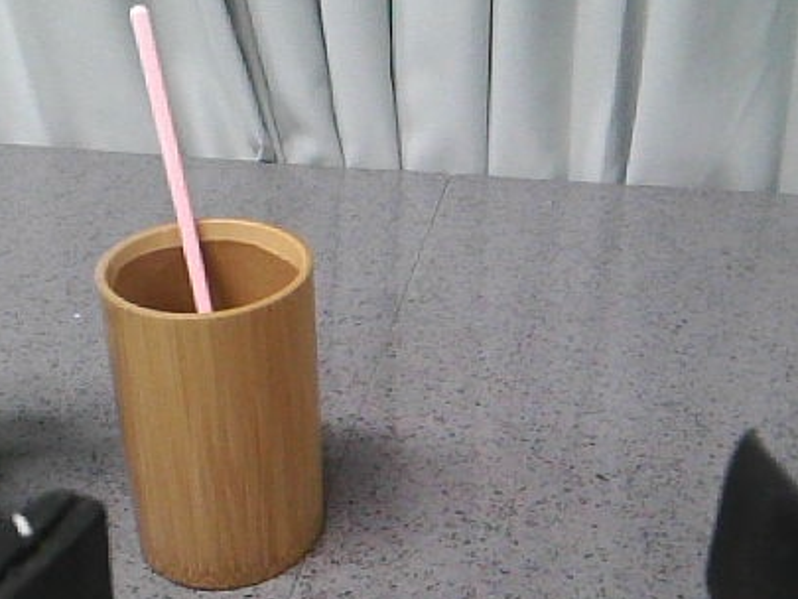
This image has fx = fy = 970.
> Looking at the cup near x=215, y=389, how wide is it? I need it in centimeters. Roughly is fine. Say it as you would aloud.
eight centimetres
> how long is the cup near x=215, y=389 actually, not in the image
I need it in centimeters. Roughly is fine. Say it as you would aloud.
fifteen centimetres
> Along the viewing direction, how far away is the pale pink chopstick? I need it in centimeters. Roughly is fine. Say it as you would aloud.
thirty-eight centimetres
